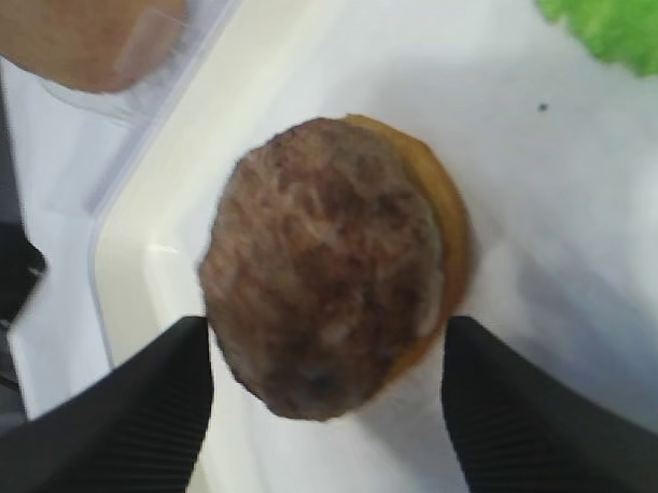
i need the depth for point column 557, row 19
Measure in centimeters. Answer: 14.9 centimeters.
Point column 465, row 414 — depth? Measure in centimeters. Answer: 10.6 centimeters.
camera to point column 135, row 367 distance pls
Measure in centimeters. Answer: 9.2 centimeters.
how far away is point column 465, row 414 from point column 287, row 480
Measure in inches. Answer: 4.5 inches.
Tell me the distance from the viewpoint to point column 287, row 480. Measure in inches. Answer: 7.8 inches.
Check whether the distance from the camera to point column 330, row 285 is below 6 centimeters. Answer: No.
